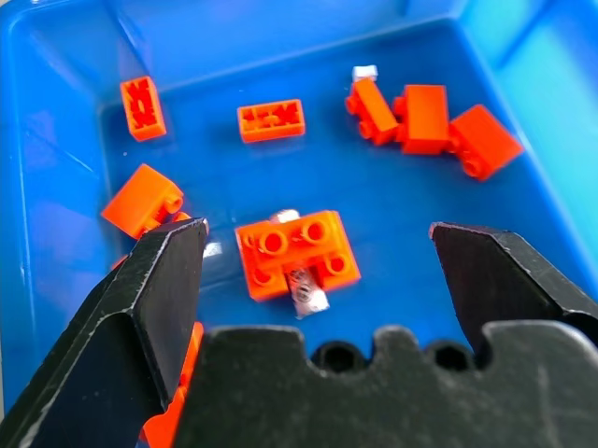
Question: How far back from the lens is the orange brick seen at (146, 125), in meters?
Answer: 0.196 m or so.

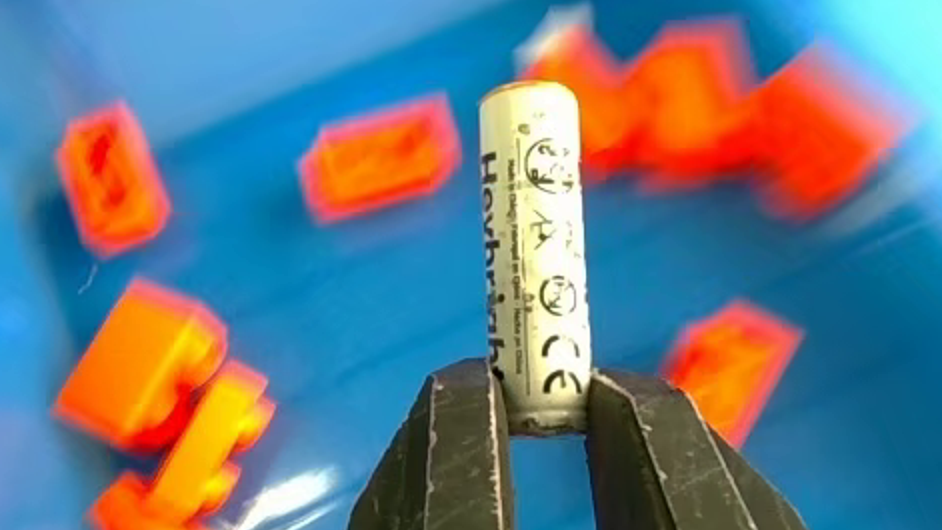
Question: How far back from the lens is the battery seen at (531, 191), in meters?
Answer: 0.106 m or so.

